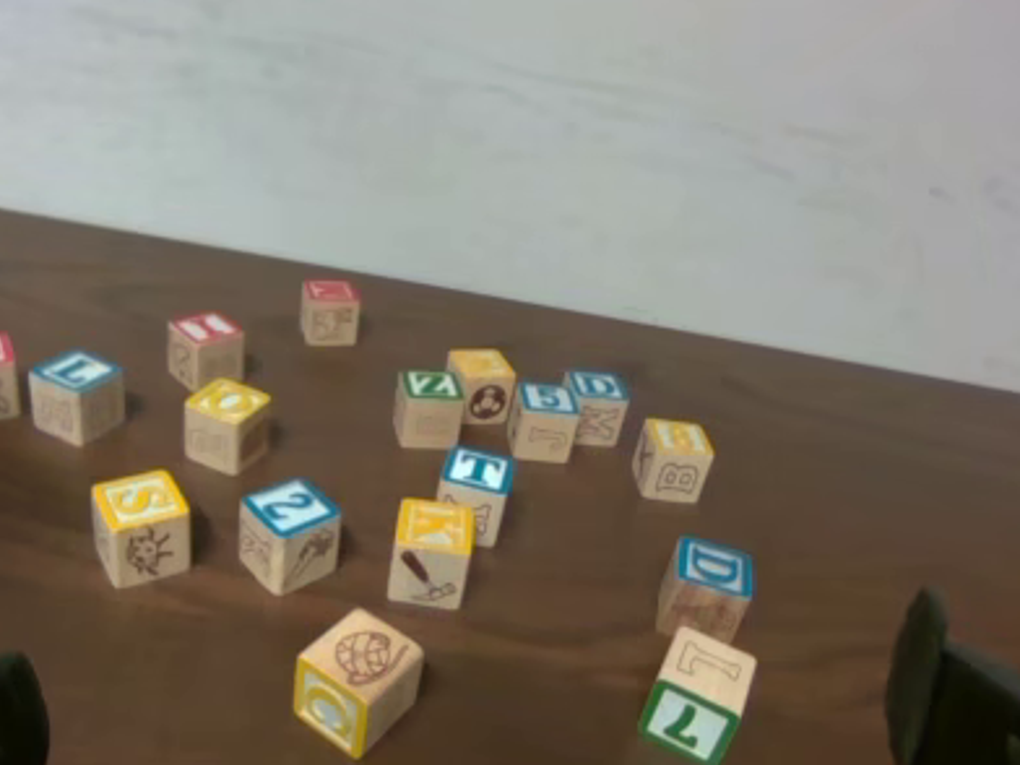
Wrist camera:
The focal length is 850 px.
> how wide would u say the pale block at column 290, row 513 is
3.9 centimeters
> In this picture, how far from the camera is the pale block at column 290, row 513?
32.9 centimeters
